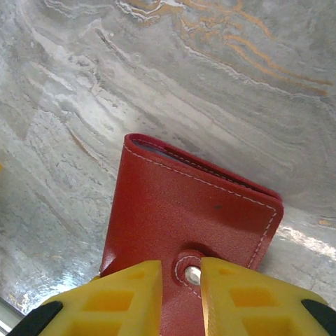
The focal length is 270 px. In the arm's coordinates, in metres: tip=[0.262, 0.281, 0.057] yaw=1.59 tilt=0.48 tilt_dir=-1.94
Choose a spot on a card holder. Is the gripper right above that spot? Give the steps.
Card holder: at (192, 210)
Spot straight below the gripper: (207, 237)
Error right in the image ~ -0.007 m
Error up in the image ~ 0.011 m
Image right, in the arm's axes = (cos(yaw), sin(yaw)) = (cos(1.59), sin(1.59)) = (-0.019, 1.000)
Image up, in the arm's axes = (-sin(yaw), cos(yaw)) = (-1.000, -0.019)
Move = error right * image right + error up * image up = -0.007 * (-0.019, 1.000) + 0.011 * (-1.000, -0.019) = (-0.011, -0.007) m
Target = tip + move = (0.262, 0.281) + (-0.011, -0.007) = (0.251, 0.274) m
Distance to move = sqrt((-0.011)**2 + (-0.007)**2) = 0.013 m
Lined up (within 0.02 m)? 0.013 < 0.02, so yes
